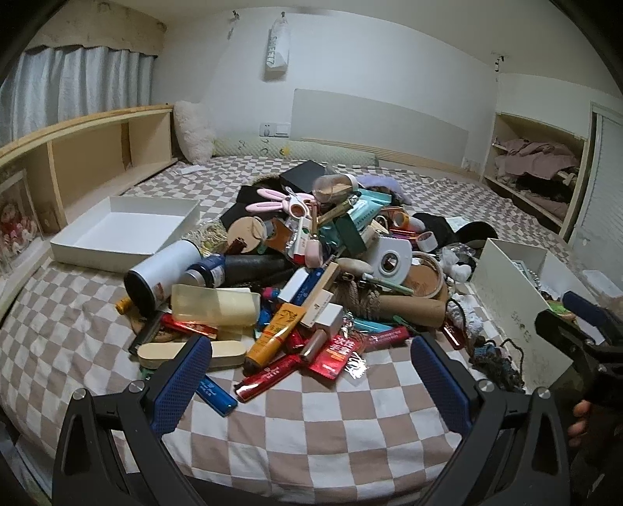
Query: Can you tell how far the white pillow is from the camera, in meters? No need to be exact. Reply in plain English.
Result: Seen from the camera, the white pillow lies at a depth of 0.85 meters.
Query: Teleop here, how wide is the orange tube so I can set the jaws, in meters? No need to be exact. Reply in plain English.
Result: The orange tube measures 0.03 meters across.
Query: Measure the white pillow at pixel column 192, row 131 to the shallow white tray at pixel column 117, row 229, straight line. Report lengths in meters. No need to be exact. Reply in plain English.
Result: The shallow white tray lies at a distance from the white pillow of about 0.67 meters.
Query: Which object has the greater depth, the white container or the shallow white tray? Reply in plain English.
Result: As for the white container and the shallow white tray, the farther away is the shallow white tray.
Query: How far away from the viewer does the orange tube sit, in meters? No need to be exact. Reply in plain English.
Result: The camera is separated from the orange tube by 0.28 meters.
